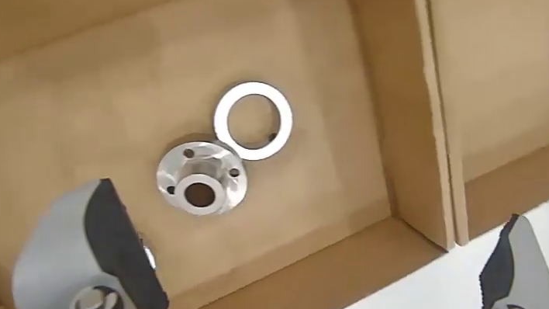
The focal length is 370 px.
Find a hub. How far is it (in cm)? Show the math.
Position in the image: (203, 176)
Opposite edges: (156, 183), (245, 174)
Apparent size = √((245 − 156)² + (183 − 174)²) = 89 px
Real size ≈ 5.5 cm
Distance from the camera = focal length × real size ÷ apparent size = 370 × 5.5 ÷ 89 = 22.9 cm
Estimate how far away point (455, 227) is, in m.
0.259
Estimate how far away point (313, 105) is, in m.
0.260
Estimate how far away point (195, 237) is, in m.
0.264
